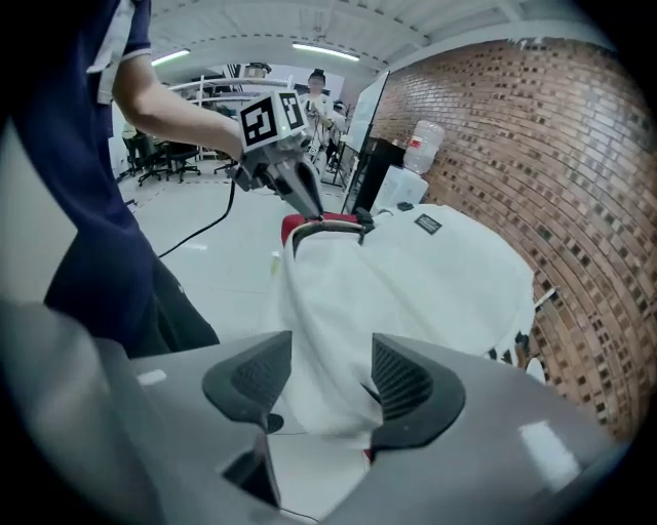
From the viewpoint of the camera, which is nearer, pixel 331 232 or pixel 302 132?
pixel 302 132

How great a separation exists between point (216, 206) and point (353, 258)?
6.700ft

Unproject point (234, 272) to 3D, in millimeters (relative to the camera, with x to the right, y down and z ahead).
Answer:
(-748, 108, 1068)

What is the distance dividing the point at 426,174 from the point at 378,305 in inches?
63.91

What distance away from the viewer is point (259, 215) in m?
1.60

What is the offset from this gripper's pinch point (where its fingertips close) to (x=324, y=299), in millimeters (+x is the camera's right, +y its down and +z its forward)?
(-2, -5, 67)

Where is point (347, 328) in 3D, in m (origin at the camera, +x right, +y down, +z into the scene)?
(0.016, 0.075, 0.156)

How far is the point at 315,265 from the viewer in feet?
0.67

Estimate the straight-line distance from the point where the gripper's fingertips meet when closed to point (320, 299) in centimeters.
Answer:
6.7

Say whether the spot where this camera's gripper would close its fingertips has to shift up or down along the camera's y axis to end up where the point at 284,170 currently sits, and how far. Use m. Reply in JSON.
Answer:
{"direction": "up", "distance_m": 0.178}

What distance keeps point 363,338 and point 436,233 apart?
0.675 feet

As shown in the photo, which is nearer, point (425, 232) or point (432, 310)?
point (432, 310)

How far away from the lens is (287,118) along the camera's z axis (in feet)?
0.51

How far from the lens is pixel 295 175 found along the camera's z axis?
212 millimetres

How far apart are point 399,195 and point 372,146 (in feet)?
2.64

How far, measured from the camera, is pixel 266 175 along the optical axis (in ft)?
0.71

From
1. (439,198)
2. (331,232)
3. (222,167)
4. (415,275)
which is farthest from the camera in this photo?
(222,167)

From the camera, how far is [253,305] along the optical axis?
0.94 meters

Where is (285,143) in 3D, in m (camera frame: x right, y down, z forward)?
(-0.066, -0.164, 0.186)

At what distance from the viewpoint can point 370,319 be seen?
166 mm

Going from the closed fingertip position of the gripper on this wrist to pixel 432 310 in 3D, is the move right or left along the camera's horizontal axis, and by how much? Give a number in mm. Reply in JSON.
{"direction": "right", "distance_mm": 135}

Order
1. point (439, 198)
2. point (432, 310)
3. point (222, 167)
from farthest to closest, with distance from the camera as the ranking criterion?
point (222, 167) → point (439, 198) → point (432, 310)

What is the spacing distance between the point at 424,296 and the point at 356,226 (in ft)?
0.58

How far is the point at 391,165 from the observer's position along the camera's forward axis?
4.057ft

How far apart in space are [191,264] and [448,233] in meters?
1.54

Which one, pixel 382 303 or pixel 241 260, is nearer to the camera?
pixel 382 303

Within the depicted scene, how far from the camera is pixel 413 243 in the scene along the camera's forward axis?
240 millimetres
